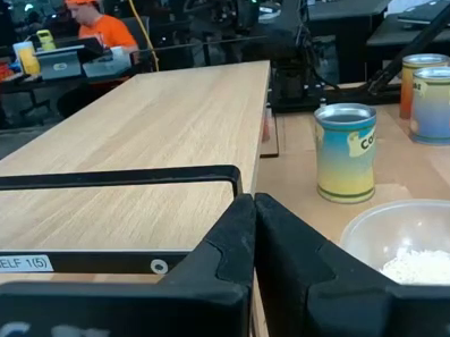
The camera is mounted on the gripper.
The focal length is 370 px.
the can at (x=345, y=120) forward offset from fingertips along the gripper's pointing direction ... 28.9 centimetres
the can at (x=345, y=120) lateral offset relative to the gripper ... Right 12.9 centimetres
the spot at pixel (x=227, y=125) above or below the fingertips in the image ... Above
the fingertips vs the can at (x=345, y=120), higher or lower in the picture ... Lower
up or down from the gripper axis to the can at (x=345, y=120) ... Down
